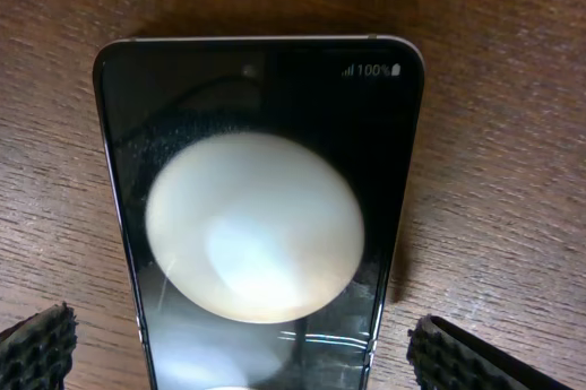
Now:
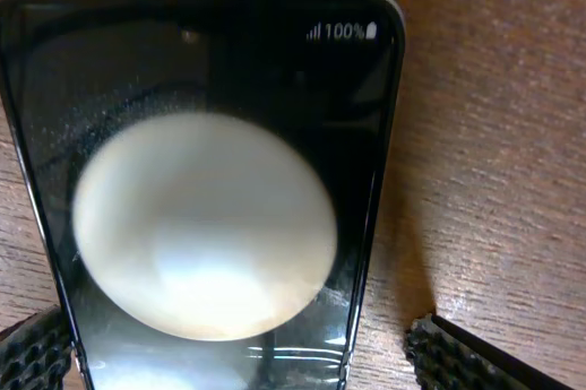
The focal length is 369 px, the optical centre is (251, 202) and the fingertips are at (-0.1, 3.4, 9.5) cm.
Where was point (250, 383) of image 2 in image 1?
[285, 363]
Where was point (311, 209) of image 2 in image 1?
[345, 215]
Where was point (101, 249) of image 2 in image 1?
[166, 240]
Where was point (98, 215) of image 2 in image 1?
[167, 213]
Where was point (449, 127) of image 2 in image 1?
[469, 147]
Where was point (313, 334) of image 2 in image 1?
[342, 322]
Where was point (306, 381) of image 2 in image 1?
[333, 364]
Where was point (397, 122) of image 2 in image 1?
[419, 142]
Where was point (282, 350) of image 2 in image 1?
[313, 336]
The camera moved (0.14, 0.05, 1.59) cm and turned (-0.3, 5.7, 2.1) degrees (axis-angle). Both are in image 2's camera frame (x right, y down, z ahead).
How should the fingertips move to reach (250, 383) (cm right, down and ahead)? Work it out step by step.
Same point in image 1: (285, 363)
Lens distortion: small
With the camera's turn undone = (285, 363) rotated by (0.3, -5.7, -2.1) degrees = (254, 359)
Parallax in y = 359 - 383 = -24 px
Pixels from centre = 359 - 202 = 157 px
Depth = (focal length × move down - pixels from centre × move ahead) / parallax = (369 × 0.05 - 157 × 1.59) / (-24) = (18.45 - 249.63) / (-24) = -231.18 / (-24) = 9.6 cm
Right of the camera = (x - centre x) × depth / focal length = (250 - 251) × 9.6 / 369 = 0.0 cm
Down from the camera = (y - centre y) × depth / focal length = (383 - 202) × 9.6 / 369 = 4.7 cm
From the fingertips = (right, down, depth) - fingertips = (0.0, 4.7, 9.6) - (-0.1, 3.4, 9.5) = (0.1, 1.3, 0.1) cm
Between the fingers? maybe
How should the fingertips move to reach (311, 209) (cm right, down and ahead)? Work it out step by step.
Same point in image 1: (345, 215)
Lens distortion: small
With the camera's turn undone = (345, 215) rotated by (0.3, -5.7, -2.1) degrees = (307, 210)
Parallax in x = 307 - 311 = -4 px, too small to triangulate
Depth ≈ 7.7 cm
Right of the camera = (x - centre x) × depth / focal length = (311 - 251) × 7.7 / 369 = 1.3 cm
Down from the camera = (y - centre y) × depth / focal length = (209 - 202) × 7.7 / 369 = 0.1 cm
From the fingertips = (right, down, depth) - fingertips = (1.3, 0.1, 7.7) - (-0.1, 3.4, 9.5) = (1.4, -3.3, -1.8) cm
Between the fingers? no
